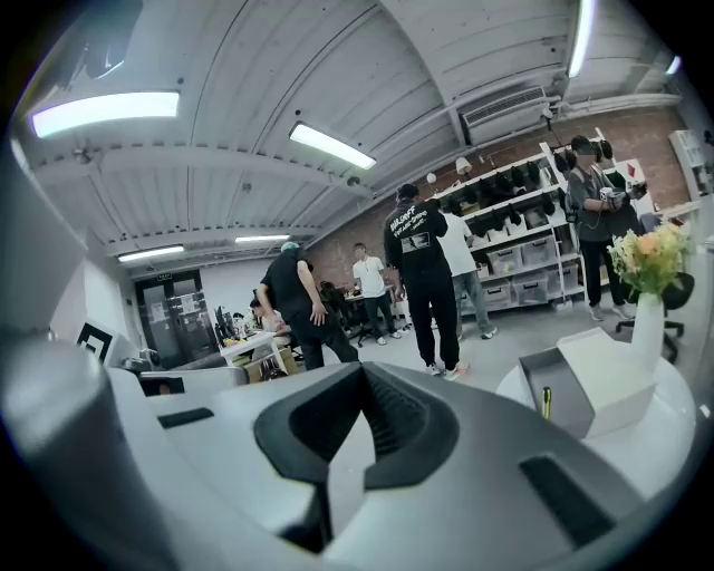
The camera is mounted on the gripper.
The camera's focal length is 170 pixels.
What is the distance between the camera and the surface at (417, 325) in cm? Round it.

134

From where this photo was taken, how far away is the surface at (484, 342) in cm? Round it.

154

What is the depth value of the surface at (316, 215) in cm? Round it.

399

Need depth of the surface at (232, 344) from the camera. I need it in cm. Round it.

157

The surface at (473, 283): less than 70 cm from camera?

no

